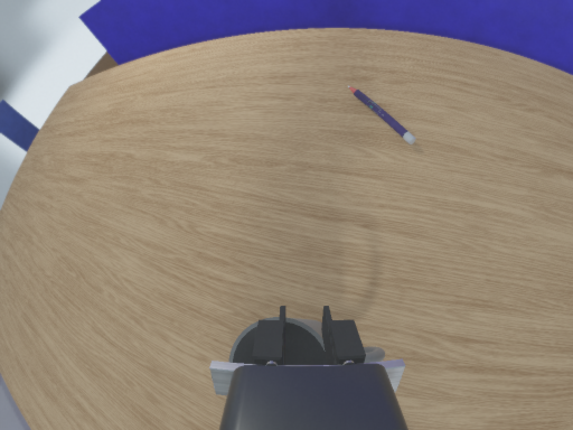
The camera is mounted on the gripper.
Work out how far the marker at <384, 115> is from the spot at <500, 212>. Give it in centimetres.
About 18.9 centimetres apart.
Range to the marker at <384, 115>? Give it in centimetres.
The camera is 32.2 centimetres from the marker at <384, 115>.
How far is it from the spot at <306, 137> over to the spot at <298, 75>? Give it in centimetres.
13.8 centimetres
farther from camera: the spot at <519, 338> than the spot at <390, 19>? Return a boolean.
false
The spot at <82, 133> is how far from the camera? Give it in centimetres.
The spot at <82, 133> sits about 57.0 centimetres away.
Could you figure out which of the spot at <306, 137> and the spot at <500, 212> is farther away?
That would be the spot at <306, 137>.
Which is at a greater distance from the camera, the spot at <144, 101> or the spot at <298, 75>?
The more distant is the spot at <144, 101>.
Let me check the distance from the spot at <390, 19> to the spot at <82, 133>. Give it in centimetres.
I'd say 91.6 centimetres.
